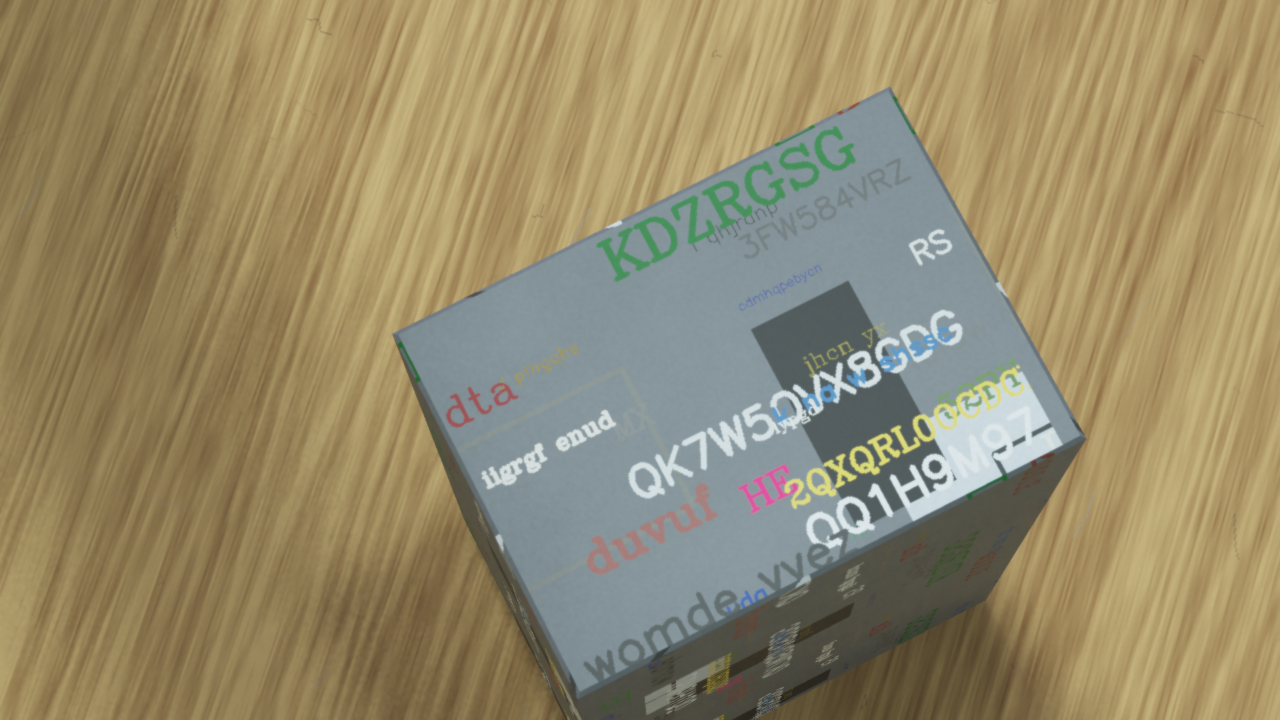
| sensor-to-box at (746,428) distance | 49.6 cm |
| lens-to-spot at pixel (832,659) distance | 62.0 cm |
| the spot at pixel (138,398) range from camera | 67.4 cm |
